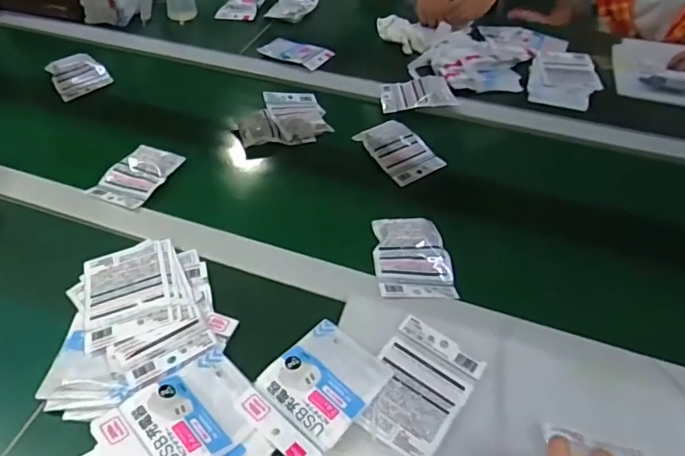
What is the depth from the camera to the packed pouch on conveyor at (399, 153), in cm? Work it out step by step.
Edge pixels: (352, 136), (446, 164)
Real size across the view ≈ 16.0 cm
Size in the image = √((446 − 352)² + (164 − 136)²) = 98 px
Focal length ≈ 530 px
Depth = focal length × real size / size in the image = 530 × 16.0 / 98 = 86.5 cm
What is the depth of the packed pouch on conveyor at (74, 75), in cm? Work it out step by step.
Edge pixels: (53, 86), (103, 65)
Real size across the view ≈ 10.7 cm
Size in the image = √((103 − 53)² + (86 − 65)²) = 54 px
Depth = focal length × real size / size in the image = 530 × 10.7 / 54 = 105.0 cm
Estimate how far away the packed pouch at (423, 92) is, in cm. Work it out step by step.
Edge pixels: (379, 99), (451, 90)
Real size across the view ≈ 13.4 cm
Size in the image = √((451 − 379)² + (99 − 90)²) = 73 px
Depth = focal length × real size / size in the image = 530 × 13.4 / 73 = 97.3 cm
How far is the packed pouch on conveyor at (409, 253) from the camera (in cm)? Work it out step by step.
Edge pixels: (373, 259), (451, 259)
Real size across the view ≈ 10.2 cm
Size in the image = 451 − 373 = 78 px
Depth = focal length × real size / size in the image = 530 × 10.2 / 78 = 69.3 cm
